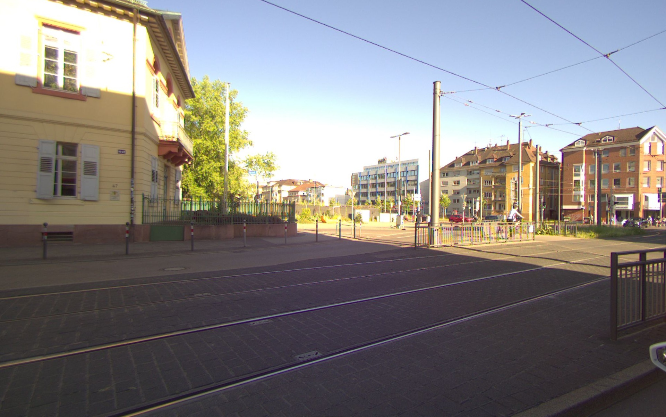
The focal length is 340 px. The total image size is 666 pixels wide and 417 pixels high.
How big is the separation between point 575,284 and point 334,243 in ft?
30.7

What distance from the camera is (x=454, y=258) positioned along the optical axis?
33.0 ft

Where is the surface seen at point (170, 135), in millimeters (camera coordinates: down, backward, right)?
(-3558, -16844, -8126)

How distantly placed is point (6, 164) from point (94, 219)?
122 inches

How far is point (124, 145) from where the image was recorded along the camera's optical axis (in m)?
13.6

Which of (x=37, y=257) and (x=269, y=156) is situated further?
(x=269, y=156)

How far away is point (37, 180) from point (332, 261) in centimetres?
1119

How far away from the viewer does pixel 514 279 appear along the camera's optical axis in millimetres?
7117

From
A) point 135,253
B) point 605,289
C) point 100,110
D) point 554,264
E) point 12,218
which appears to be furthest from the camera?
point 100,110

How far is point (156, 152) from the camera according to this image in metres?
16.4

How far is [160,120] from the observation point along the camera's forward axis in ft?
53.3

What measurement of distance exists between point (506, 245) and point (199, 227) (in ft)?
43.1

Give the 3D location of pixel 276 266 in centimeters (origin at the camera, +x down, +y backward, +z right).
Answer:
(128, -821, -141)

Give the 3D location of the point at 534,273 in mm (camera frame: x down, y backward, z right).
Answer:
(1374, -7851, 4574)

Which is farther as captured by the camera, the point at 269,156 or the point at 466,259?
the point at 269,156

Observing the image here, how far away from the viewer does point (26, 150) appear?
39.5 feet

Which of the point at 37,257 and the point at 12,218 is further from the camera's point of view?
the point at 12,218

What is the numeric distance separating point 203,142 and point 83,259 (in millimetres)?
43188

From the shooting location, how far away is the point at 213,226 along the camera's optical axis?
1554cm

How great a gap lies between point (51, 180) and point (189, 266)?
27.2 feet

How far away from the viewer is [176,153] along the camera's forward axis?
19.3m

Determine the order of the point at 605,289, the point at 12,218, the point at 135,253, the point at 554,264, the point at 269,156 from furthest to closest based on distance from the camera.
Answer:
the point at 269,156 → the point at 12,218 → the point at 135,253 → the point at 554,264 → the point at 605,289

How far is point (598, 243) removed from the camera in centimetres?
1543
